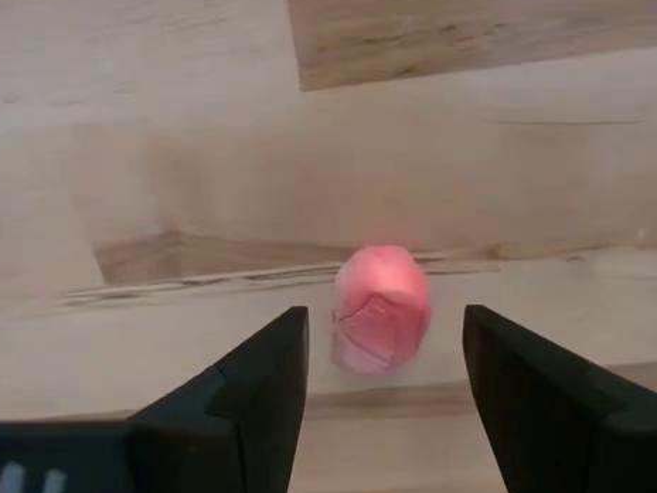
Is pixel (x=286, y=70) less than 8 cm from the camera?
Nope
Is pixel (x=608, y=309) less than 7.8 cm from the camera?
Nope
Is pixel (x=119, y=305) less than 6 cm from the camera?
Nope
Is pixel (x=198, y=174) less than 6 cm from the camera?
Nope
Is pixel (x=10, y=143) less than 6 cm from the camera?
Nope
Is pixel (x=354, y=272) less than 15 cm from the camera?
Yep
